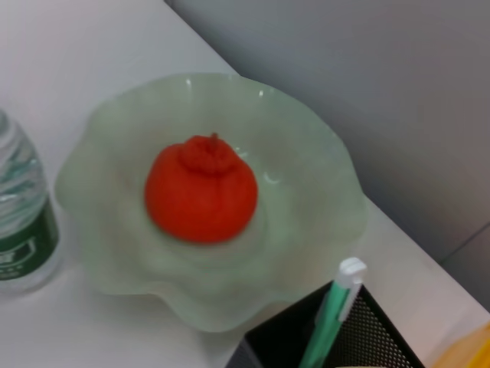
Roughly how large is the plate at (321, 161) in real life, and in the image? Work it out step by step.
Real span ≈ 21.6 cm
Opposite edges: (81, 252), (346, 147)
Span in the image = √((346 − 81)² + (252 − 147)²) = 285 px
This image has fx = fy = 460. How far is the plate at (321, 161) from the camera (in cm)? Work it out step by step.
Depth = focal length × real span ÷ span in the image = 460 × 21.6 ÷ 285 = 34.9 cm
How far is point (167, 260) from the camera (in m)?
0.35
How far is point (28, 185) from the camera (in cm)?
24.4
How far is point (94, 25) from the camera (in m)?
0.48
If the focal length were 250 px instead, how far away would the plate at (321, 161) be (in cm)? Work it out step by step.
Depth = focal length × real span ÷ span in the image = 250 × 21.6 ÷ 285 = 18.9 cm
